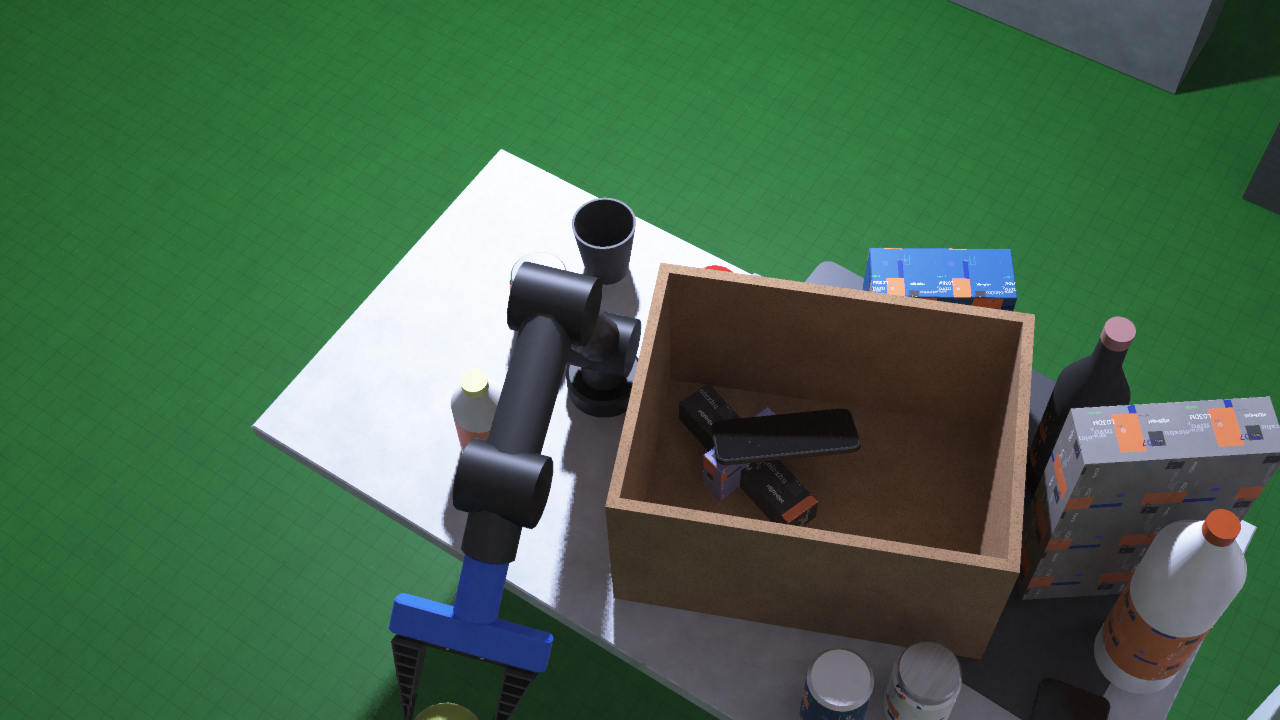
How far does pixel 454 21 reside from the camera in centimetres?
311.6

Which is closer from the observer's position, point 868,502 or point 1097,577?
point 1097,577

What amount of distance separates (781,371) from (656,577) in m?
0.304

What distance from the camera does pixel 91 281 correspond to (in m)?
2.778

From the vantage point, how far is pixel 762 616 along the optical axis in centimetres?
162.5

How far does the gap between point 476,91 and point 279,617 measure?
1.148 metres

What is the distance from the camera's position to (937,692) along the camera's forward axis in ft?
4.877

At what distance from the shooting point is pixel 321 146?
9.650 feet

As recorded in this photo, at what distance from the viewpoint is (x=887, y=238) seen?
2789 mm

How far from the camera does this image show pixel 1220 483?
1.437 metres

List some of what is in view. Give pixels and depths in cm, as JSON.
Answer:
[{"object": "cup", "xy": [605, 231], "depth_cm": 189.2}, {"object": "bottle", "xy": [1171, 602], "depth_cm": 141.0}]

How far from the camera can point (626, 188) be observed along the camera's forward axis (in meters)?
2.867

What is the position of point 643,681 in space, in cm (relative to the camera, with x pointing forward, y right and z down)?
(233.9, 0.5, 49.8)

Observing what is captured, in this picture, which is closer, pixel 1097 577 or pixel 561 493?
pixel 1097 577

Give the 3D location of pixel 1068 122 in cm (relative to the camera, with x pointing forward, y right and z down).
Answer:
(293.0, 83.2, -46.1)

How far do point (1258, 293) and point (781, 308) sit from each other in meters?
1.429

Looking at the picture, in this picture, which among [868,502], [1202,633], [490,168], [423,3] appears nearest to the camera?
[1202,633]

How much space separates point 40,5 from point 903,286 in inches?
89.76
